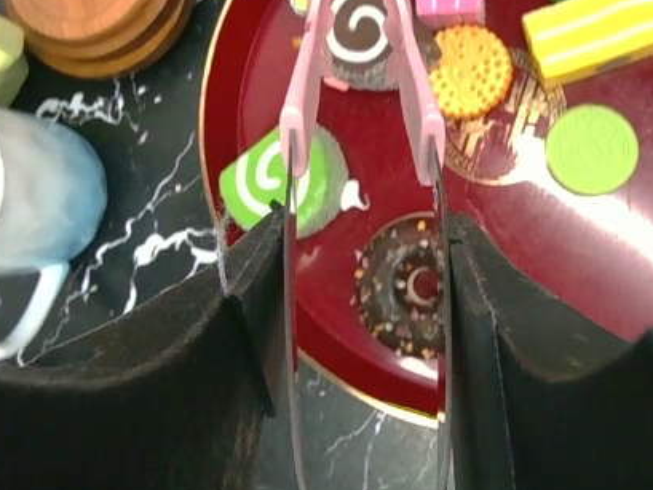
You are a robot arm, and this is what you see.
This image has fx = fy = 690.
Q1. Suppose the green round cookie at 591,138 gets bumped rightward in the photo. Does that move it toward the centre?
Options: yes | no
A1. no

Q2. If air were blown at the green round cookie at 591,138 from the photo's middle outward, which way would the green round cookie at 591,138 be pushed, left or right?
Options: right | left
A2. right

